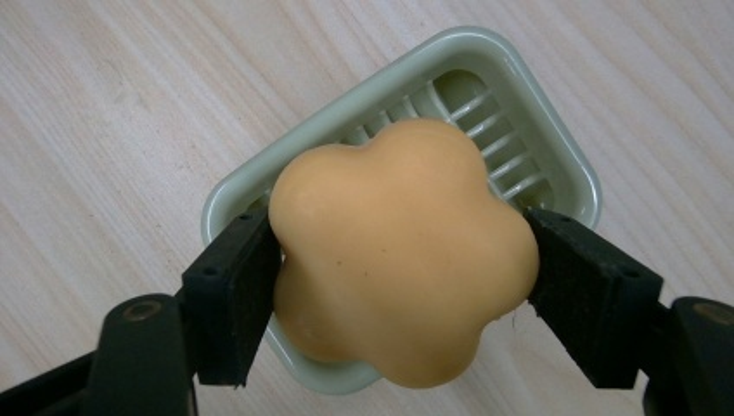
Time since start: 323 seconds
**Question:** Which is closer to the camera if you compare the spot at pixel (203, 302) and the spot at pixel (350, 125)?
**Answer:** the spot at pixel (203, 302)

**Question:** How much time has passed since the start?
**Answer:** 323 seconds

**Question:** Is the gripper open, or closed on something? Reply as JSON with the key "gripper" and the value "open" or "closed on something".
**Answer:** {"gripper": "closed on something"}

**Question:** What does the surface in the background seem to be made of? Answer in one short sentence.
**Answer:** It seems to be made of pale wood or a wood-look laminate.

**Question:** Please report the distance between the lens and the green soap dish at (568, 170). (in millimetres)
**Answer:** 124 millimeters

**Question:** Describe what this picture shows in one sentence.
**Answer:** Two black gripper fingers are on either side of an orange flower-shaped soap above a pale green ridged dish on a light wood-grain surface.

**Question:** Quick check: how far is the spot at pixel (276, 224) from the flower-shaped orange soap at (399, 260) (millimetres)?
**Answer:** 27 millimeters

